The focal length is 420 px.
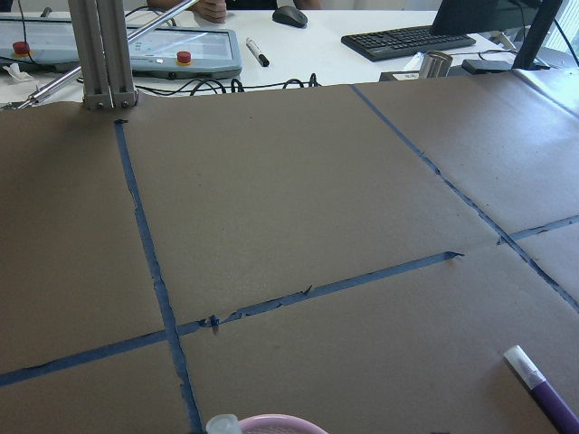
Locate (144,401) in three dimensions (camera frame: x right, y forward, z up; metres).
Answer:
(-0.110, 0.316, -0.138)

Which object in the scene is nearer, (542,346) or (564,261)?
(542,346)

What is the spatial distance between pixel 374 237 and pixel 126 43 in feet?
1.301

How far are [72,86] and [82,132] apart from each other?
31.8 centimetres

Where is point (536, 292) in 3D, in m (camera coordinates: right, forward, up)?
(0.262, 0.448, -0.078)

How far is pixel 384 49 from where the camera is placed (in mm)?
1158

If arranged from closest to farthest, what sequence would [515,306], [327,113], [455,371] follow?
1. [455,371]
2. [515,306]
3. [327,113]

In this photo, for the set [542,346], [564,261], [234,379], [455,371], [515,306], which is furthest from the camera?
[564,261]

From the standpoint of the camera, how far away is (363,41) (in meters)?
1.179

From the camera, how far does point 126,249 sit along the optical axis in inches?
16.61

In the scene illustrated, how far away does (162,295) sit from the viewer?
1.270 ft

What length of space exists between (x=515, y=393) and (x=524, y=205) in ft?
0.944

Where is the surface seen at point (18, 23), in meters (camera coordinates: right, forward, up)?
(-0.613, 0.943, 0.444)

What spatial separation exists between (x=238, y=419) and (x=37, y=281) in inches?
8.76

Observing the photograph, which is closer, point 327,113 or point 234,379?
point 234,379

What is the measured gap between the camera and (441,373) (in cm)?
36.4

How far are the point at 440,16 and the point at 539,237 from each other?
649 mm

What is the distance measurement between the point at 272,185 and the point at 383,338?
0.761 ft

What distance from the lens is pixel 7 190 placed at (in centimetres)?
46.1

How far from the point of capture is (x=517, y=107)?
2.573ft

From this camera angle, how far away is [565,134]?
72.9 cm

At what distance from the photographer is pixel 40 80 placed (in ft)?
2.687

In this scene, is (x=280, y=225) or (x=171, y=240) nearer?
(x=171, y=240)
